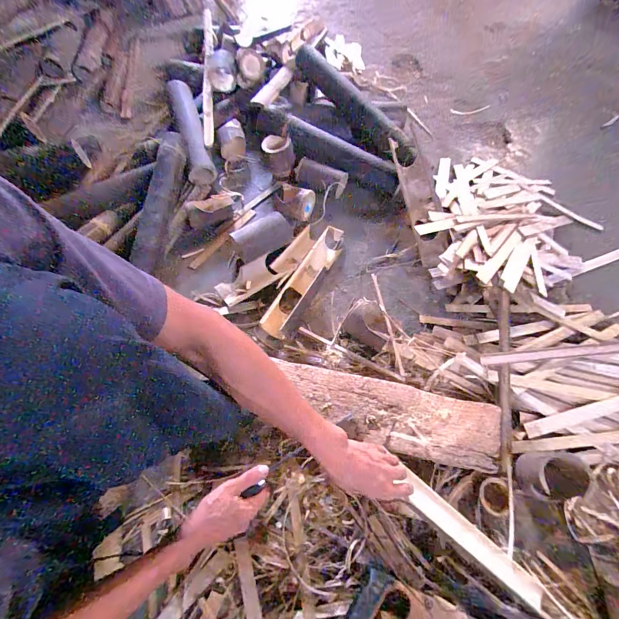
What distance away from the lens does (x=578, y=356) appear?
66.2 centimetres

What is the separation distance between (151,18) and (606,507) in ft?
6.01

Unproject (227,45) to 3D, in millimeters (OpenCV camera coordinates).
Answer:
(-257, -829, 1045)

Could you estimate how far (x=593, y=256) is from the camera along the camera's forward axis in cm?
80.4

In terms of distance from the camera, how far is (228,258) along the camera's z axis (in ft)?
2.65

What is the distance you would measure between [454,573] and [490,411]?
10.18 inches

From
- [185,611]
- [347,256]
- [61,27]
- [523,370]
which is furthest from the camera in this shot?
[61,27]

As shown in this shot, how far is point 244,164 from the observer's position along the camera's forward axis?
97.0cm

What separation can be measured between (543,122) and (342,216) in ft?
2.35

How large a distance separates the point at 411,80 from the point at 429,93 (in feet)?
0.31

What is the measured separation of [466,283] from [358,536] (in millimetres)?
534

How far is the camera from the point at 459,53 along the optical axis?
104.2 centimetres

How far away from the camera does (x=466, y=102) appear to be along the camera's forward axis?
113.0 cm

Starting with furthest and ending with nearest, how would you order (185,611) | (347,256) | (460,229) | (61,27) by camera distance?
(61,27), (347,256), (460,229), (185,611)

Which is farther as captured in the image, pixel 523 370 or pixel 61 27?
pixel 61 27

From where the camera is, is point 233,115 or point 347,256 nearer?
point 347,256

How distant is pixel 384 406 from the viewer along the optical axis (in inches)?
23.73

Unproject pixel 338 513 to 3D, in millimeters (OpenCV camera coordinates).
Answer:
(47, 330, 538)

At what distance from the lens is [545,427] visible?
60.2 cm

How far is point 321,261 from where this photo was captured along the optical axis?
2.654ft

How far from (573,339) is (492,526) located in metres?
0.41

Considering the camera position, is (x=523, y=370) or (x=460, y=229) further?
(x=460, y=229)

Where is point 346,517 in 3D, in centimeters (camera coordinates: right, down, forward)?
(6.0, 33.4, 53.4)
